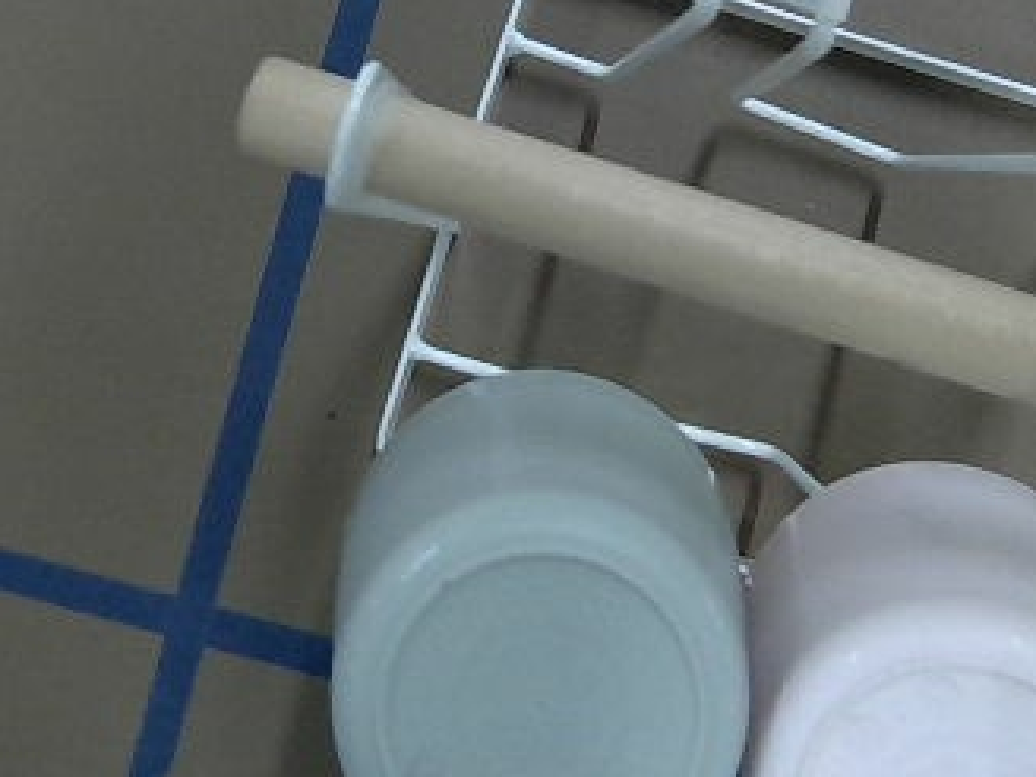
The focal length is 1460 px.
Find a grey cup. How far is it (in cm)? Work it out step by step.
Position in the image: (538, 686)
Edge pixels: (333, 642), (743, 642)
Span in the image = 743 - 333 = 410 px
Physical span ~ 5.6 cm
Distance from the camera = focal length * physical span / span in the image = 1460 * 5.6 / 410 = 19.9 cm
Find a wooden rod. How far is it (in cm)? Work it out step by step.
Position in the image: (870, 295)
Edge pixels: (957, 382), (988, 282)
Span in the image = sqrt((988 - 957)**2 + (382 - 282)**2) = 105 px
Physical span ~ 1.3 cm
Distance from the camera = focal length * physical span / span in the image = 1460 * 1.3 / 105 = 18.1 cm
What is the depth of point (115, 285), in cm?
36.2
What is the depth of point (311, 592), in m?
0.355
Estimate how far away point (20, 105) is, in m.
0.365
